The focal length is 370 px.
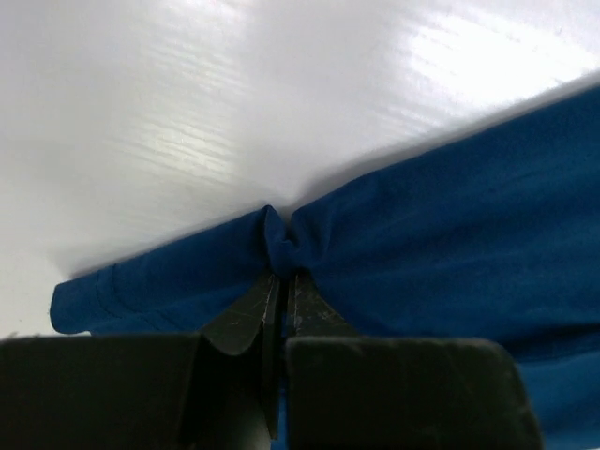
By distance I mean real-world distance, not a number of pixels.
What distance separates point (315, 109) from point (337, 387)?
0.102 m

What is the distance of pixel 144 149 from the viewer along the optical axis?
124 mm

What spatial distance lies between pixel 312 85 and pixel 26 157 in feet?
0.330

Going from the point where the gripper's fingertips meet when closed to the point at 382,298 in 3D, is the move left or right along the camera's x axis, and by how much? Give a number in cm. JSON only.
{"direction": "right", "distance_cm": 3.7}

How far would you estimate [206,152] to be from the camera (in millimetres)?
125

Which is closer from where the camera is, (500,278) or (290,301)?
(290,301)

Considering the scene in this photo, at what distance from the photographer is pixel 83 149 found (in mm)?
124

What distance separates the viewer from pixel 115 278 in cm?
14.4

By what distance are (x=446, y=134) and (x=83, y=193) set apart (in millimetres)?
129

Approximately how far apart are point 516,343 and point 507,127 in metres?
0.093

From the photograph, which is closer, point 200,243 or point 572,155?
point 572,155

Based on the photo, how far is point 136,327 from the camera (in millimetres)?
159

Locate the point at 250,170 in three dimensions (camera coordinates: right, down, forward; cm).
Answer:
(-1.8, -2.1, 12.8)

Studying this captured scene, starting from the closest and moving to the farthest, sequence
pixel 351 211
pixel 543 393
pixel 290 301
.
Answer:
pixel 290 301, pixel 351 211, pixel 543 393

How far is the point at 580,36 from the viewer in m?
0.109

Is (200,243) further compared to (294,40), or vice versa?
(200,243)

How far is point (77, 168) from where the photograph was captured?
0.127 m

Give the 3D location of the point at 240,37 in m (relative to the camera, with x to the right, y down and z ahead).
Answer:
(-0.018, -0.057, 0.108)

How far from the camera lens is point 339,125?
0.121 m

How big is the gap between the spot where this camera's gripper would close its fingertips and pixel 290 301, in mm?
47

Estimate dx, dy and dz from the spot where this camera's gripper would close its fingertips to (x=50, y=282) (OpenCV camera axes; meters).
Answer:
(-0.100, 0.006, 0.003)

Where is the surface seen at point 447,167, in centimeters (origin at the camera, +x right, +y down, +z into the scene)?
(4.7, -2.0, 11.7)

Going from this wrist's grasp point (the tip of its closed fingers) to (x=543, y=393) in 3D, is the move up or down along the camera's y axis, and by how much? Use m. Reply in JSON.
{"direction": "down", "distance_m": 0.060}

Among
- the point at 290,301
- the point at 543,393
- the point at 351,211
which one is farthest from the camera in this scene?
the point at 543,393

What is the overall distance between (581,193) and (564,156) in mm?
15

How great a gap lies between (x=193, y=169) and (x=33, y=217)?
0.066 metres

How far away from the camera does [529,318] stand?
14.3 centimetres
